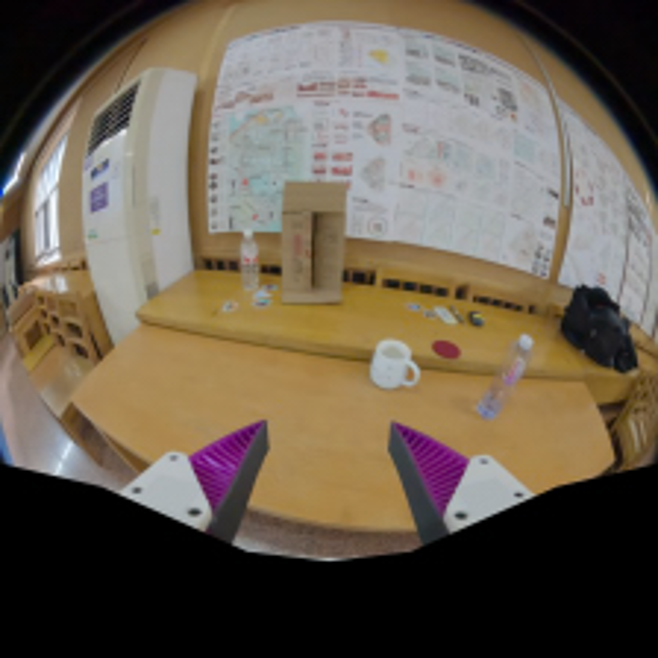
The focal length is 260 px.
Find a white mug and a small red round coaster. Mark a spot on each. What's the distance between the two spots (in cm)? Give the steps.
White mug: pixel (392, 362), depth: about 57.1 cm
Small red round coaster: pixel (447, 351), depth: about 69.2 cm
Difference in the image plane: about 20.3 cm
Depth difference = 69.2 - 57.1 = 12.1 cm
Total distance = sqrt(difference in the image plane^2 + depth difference^2) = sqrt(20.3^2 + 12.1^2) = 23.6 cm
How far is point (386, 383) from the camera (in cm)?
60.8
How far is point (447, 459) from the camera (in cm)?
10.2
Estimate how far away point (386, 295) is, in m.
0.99
